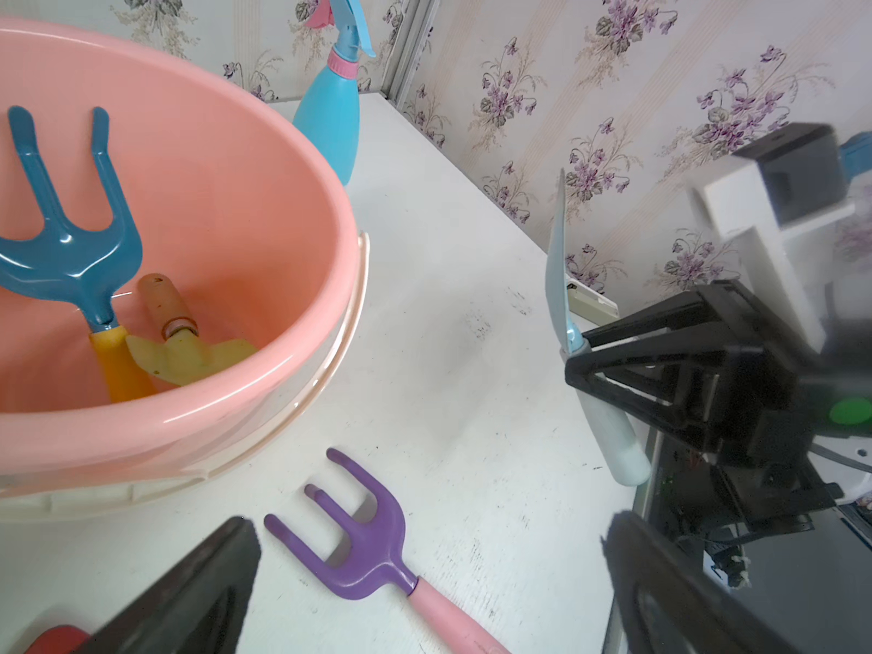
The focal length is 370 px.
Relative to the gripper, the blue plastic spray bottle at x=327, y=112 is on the left.
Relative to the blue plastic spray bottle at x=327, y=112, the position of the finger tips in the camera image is lower.
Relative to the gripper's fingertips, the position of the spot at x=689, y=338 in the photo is higher.
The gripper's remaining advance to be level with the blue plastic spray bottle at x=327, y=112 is 15.8 inches.
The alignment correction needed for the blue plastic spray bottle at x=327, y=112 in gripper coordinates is 4.7 inches left and 3.9 inches up.
